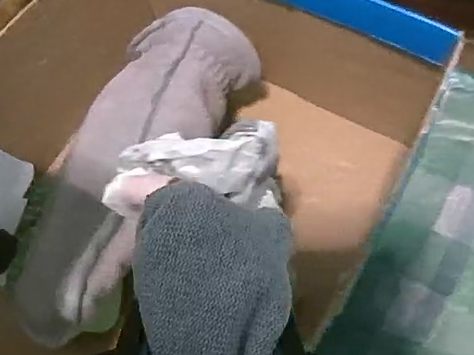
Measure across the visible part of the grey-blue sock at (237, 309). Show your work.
Physical size: about 3.3 cm
Edges: (142, 321), (292, 303)
Size in the image = sqrt((292 - 142)^2 + (321 - 303)^2) = 151 px
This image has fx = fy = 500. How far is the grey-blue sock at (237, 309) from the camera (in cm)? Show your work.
Distance from the camera = focal length * physical size / size in the image = 500 * 3.3 / 151 = 10.9 cm
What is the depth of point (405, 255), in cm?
27.2
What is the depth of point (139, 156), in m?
0.185
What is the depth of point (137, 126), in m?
0.267
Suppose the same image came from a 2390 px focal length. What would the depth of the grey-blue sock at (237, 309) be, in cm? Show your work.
Distance from the camera = focal length * physical size / size in the image = 2390 * 3.3 / 151 = 52.2 cm
